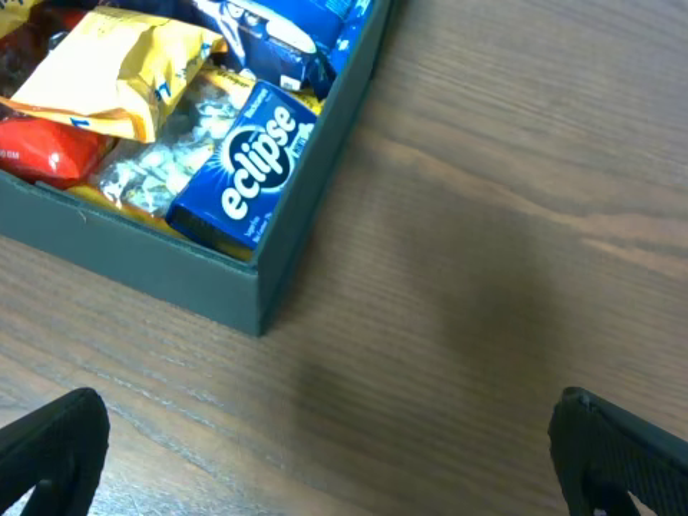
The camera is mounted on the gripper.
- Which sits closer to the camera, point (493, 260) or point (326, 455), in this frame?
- Point (326, 455).
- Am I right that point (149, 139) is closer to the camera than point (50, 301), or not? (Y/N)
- Y.
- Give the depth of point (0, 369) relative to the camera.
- 190 millimetres.
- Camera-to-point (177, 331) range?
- 209 millimetres.
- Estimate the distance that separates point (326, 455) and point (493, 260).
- 132 millimetres.
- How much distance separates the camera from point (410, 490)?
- 198 millimetres.
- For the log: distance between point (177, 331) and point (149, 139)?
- 87 millimetres.
